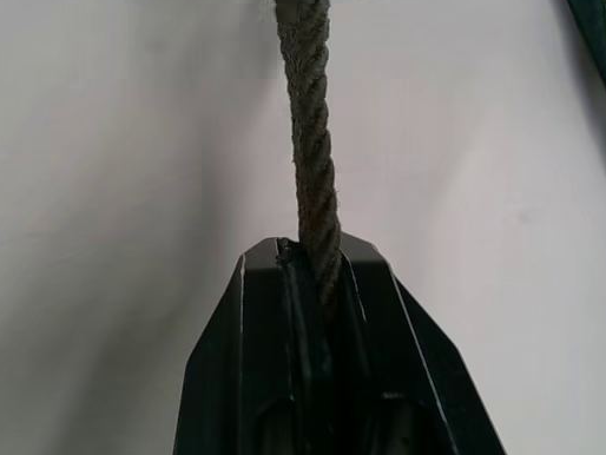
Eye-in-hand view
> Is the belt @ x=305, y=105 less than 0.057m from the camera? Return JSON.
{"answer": false}
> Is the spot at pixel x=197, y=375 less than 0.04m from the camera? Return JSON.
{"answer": false}
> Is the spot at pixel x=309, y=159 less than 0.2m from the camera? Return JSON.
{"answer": true}
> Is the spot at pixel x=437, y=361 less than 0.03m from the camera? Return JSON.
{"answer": false}
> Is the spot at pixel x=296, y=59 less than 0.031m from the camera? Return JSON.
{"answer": false}
